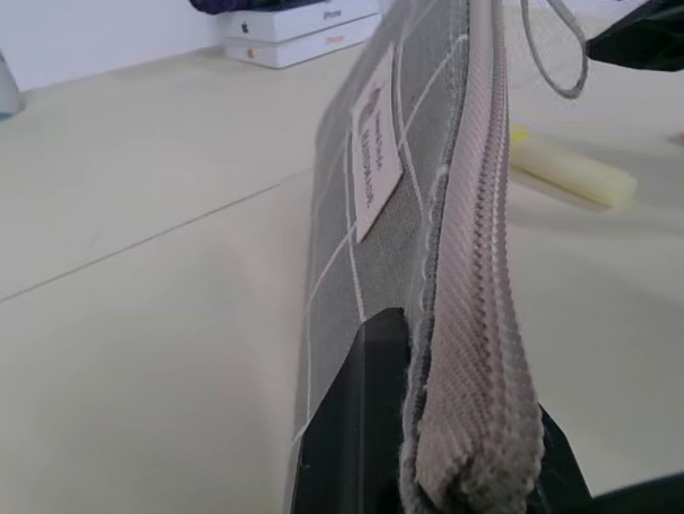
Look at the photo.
[request] Say how far the highlighter at column 574, row 174 is from the spot at pixel column 210, row 395. Tell me briefly.
[reply] Estimated: 239 mm.
[request] distance camera the highlighter at column 574, row 174
Tell me briefly.
[reply] Roughly 304 mm.
[request] how far away is the spot at pixel column 386, row 291 from the camera in this shot
Tell me briefly.
[reply] Around 110 mm.
